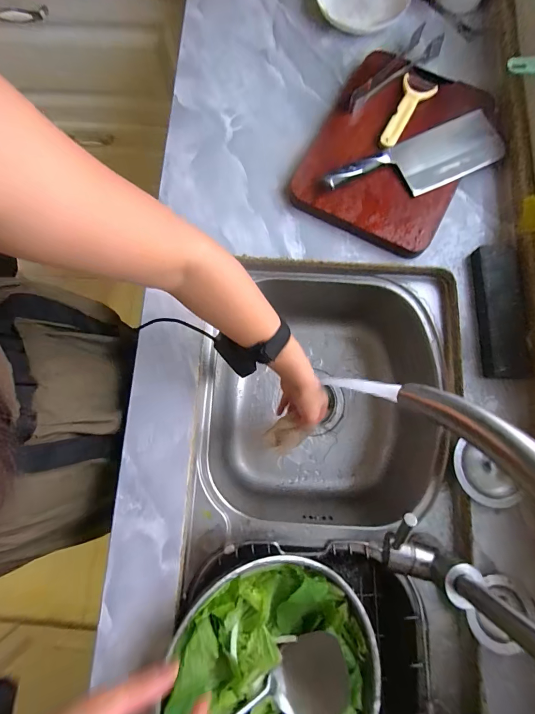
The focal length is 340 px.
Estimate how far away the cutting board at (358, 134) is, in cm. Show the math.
Edge pixels: (457, 81), (372, 243)
Real size ≈ 30.9 cm
Apparent size = √((457 − 372)² + (243 − 81)²) = 183 px
Depth = focal length × real size ÷ apparent size = 340 × 30.9 ÷ 183 = 57.4 cm
